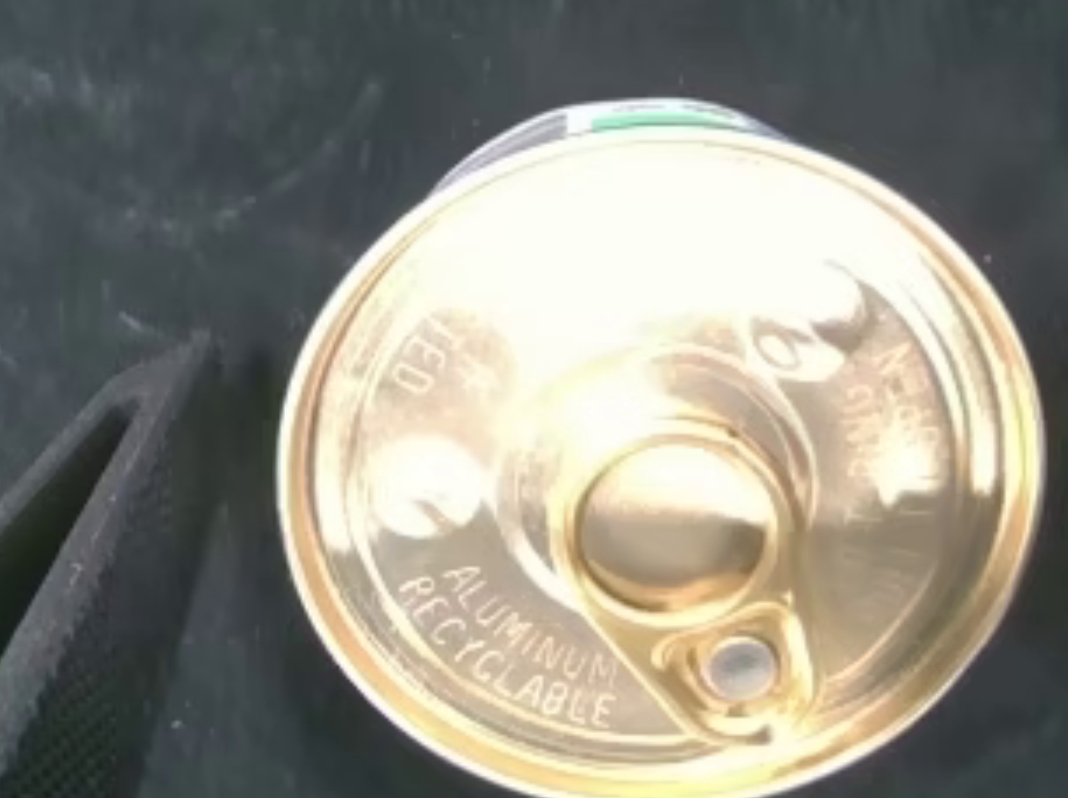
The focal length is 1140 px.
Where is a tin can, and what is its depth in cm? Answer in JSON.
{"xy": [660, 456], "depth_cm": 9.2}
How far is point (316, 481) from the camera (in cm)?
9.6
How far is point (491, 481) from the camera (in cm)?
9.5
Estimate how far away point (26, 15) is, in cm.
11.5
